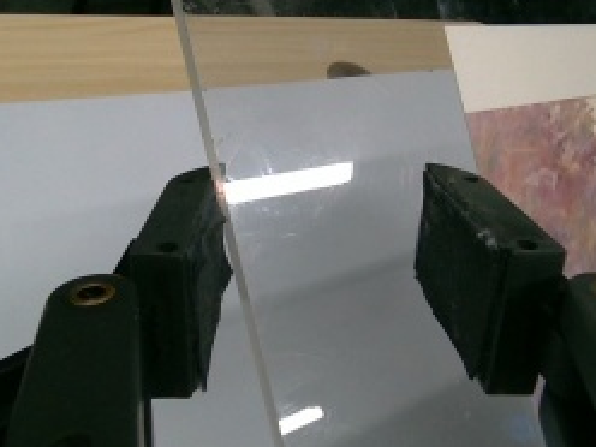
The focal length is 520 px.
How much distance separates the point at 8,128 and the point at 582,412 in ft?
0.915

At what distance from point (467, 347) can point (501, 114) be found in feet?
0.249

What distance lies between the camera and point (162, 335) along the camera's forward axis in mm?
77

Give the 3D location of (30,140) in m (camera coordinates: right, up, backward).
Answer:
(-0.138, 0.043, -0.264)

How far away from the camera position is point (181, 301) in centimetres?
7.5

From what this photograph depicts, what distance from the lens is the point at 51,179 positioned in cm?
25.6

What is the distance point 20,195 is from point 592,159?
23.8cm

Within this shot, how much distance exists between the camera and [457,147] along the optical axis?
0.423 ft

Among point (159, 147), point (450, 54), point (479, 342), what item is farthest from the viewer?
point (159, 147)

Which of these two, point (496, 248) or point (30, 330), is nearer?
point (496, 248)

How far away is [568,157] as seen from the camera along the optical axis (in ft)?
0.507

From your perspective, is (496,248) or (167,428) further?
(167,428)

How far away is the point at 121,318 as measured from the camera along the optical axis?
6.6 cm

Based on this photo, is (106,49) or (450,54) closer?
(450,54)

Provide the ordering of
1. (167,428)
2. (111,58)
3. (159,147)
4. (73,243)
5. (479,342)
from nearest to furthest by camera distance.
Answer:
(479,342) → (167,428) → (73,243) → (159,147) → (111,58)

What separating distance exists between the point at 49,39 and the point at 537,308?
0.355 m

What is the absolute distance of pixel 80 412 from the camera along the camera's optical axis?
52mm

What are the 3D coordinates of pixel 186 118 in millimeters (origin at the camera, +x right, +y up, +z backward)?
(-67, 63, -311)

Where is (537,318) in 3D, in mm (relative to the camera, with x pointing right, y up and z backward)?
(36, -14, -80)

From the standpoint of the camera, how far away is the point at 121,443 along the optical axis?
0.160 ft

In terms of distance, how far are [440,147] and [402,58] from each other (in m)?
0.023

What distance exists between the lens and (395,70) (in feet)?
0.397

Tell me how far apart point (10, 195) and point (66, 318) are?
0.209 m
